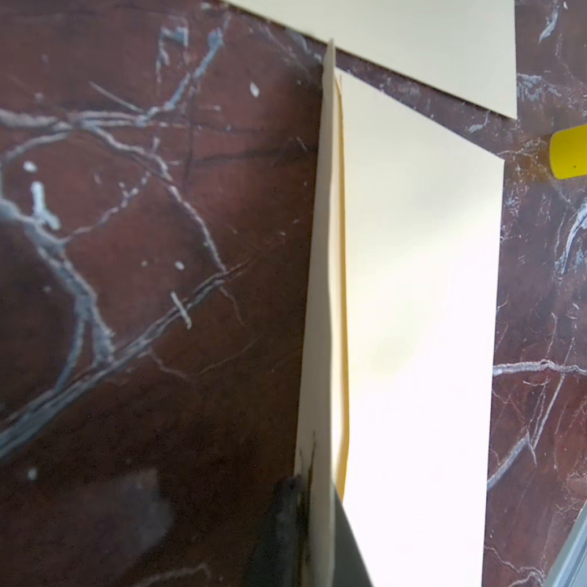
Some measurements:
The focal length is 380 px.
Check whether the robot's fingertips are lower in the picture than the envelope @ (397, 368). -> yes
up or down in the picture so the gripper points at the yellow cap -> up
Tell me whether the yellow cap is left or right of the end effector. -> right
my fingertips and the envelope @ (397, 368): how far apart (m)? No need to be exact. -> approximately 0.06 m
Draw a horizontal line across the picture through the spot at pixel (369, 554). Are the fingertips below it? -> no
